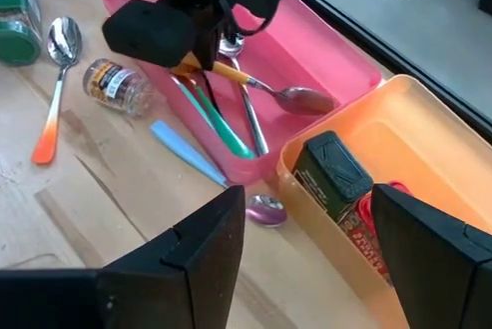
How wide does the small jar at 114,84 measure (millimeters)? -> 41 mm
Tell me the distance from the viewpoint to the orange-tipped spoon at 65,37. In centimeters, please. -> 33.9 cm
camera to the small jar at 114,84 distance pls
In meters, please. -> 0.299 m
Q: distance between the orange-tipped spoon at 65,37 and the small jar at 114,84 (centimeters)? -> 10.2 cm
